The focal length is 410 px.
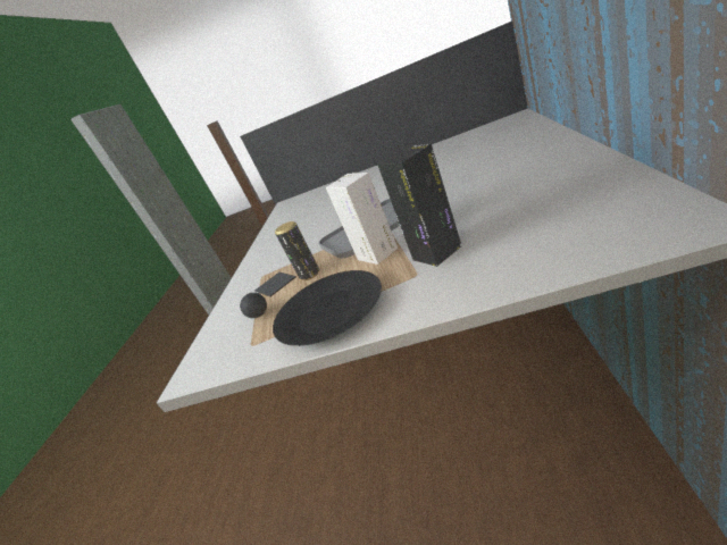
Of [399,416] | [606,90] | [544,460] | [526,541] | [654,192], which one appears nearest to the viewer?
[654,192]

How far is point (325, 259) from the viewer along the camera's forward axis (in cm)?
100.6

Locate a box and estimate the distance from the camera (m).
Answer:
(362, 217), 0.832 m

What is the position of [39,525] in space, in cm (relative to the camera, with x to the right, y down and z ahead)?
(-152.5, 118.8, 190.8)

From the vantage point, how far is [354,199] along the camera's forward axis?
813 mm

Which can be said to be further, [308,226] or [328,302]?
[308,226]

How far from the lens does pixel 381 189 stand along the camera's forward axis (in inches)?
51.42

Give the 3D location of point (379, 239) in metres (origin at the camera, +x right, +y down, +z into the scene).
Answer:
(0.035, -0.072, 0.871)

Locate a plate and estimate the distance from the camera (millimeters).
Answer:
[326, 308], 799 millimeters

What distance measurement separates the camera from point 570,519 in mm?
1130

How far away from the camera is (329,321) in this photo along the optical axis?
75.3 centimetres

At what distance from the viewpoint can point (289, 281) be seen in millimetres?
970

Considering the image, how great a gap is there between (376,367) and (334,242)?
1039 millimetres

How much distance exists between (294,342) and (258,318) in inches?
7.77

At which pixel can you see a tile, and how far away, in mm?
(275, 284), 983 mm

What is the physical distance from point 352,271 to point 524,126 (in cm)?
83.5

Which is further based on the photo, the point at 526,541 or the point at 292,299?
the point at 526,541

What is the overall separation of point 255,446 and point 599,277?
1662 mm

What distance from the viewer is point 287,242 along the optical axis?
0.89m

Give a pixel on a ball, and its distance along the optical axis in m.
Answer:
(253, 304), 0.847 m

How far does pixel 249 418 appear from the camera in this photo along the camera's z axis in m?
1.98
